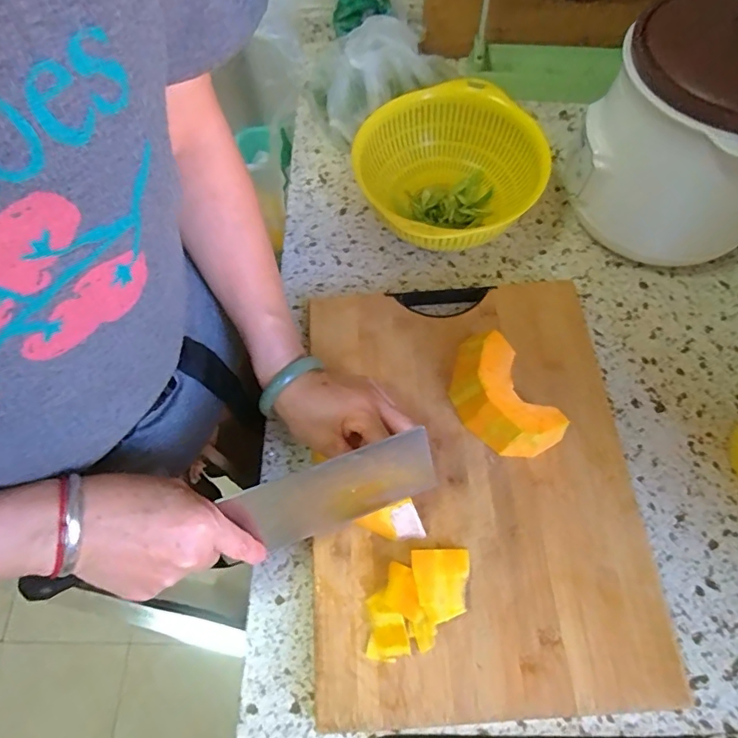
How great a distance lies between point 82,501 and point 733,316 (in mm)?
645

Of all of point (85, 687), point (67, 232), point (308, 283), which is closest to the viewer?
point (67, 232)

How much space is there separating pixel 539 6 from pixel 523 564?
720 millimetres

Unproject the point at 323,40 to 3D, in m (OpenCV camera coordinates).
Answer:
(-0.070, -0.508, 0.771)

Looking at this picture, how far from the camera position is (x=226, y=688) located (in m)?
1.091

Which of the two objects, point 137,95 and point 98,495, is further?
point 98,495

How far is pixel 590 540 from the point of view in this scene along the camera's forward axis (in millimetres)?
437

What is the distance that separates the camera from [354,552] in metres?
0.440

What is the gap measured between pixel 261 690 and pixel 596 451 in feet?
1.196

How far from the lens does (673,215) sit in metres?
0.481

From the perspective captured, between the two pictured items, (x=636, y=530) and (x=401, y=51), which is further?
(x=401, y=51)

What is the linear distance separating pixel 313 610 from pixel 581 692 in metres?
0.225

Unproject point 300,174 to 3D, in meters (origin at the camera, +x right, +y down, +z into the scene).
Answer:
(-0.091, -0.258, 0.661)

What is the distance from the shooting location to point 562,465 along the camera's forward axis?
0.464 m

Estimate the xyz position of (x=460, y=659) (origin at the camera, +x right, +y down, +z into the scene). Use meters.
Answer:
(0.074, 0.235, 0.403)

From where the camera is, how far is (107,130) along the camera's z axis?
0.214 m

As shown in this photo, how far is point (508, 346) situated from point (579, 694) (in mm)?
290

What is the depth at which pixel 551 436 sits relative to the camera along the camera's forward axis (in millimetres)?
440

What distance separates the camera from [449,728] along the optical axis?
0.404 metres

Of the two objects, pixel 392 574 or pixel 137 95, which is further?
pixel 392 574

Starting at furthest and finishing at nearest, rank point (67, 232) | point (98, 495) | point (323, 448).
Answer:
point (323, 448)
point (98, 495)
point (67, 232)

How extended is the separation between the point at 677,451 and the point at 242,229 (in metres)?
0.459

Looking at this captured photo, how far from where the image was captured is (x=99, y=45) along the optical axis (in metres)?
0.200
